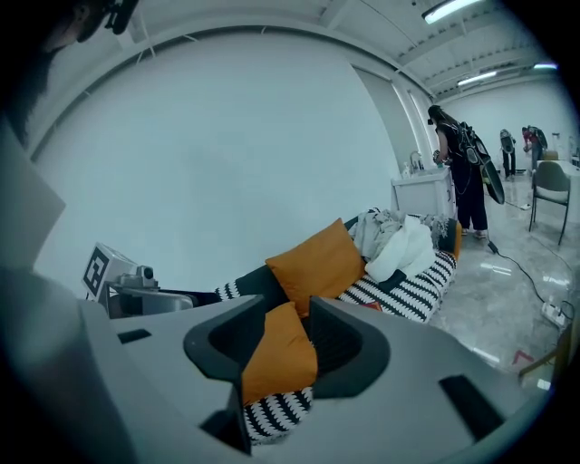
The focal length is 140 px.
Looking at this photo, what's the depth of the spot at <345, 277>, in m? 0.739 meters
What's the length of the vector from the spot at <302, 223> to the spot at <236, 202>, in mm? 430 millimeters
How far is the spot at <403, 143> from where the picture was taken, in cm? 133.7 centimeters
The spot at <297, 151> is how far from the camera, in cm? 84.5 centimeters
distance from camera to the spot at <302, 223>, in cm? 89.3 centimeters
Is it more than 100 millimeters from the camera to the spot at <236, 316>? no
